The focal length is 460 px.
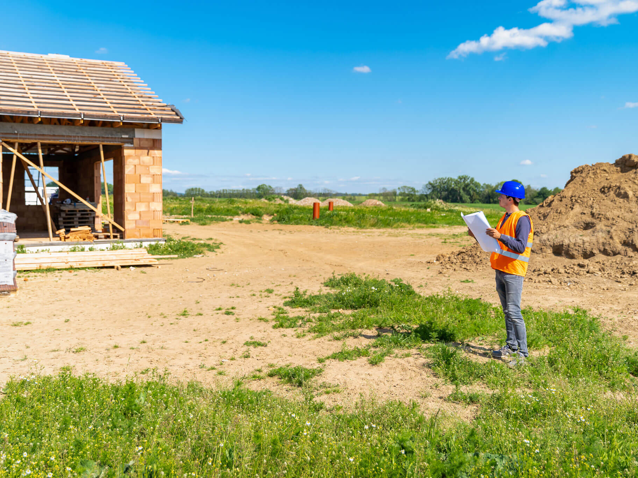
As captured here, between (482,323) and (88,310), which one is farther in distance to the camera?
(88,310)

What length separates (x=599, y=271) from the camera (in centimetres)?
1127

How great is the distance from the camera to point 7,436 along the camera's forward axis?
3.58m

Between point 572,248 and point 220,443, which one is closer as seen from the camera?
point 220,443

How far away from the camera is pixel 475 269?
521 inches

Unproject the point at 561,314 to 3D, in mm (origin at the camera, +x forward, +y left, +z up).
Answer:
(7796, -4125, -1281)

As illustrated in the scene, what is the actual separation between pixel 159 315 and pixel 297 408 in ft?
17.1

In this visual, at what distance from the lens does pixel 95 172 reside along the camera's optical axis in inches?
891

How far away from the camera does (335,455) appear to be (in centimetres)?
356

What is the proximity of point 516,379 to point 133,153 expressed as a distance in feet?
49.1

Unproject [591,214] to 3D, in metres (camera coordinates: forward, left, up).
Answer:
(12.79, -7.59, 0.68)

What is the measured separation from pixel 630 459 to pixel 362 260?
496 inches

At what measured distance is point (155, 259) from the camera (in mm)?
14784

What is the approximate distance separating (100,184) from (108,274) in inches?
477

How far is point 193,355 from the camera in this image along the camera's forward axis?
6512mm

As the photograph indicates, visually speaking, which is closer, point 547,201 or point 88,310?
point 88,310

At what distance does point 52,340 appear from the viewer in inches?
277

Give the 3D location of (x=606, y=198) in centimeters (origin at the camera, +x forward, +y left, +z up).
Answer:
(1297, -811, 116)

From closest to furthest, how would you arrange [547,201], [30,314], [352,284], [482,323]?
1. [482,323]
2. [30,314]
3. [352,284]
4. [547,201]

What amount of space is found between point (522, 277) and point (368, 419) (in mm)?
2987

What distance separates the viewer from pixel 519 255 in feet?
19.0

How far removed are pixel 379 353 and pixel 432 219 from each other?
27683 millimetres

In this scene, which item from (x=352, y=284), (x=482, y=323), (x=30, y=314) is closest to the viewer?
(x=482, y=323)
